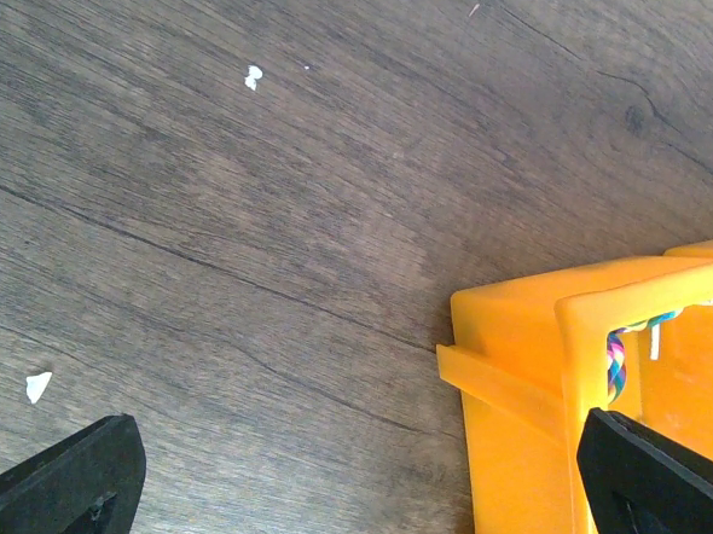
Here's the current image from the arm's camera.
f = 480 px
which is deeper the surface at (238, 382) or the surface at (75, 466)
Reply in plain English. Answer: Given the surface at (238, 382) and the surface at (75, 466), the farther one from the lens is the surface at (238, 382).
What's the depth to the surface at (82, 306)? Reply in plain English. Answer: From the lens, the surface at (82, 306) is about 152 mm away.
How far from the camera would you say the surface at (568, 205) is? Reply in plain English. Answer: The distance between the camera and the surface at (568, 205) comes out to 213 mm.
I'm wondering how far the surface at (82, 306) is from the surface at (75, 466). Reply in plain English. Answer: The segment joining the surface at (75, 466) and the surface at (82, 306) has a length of 92 mm.
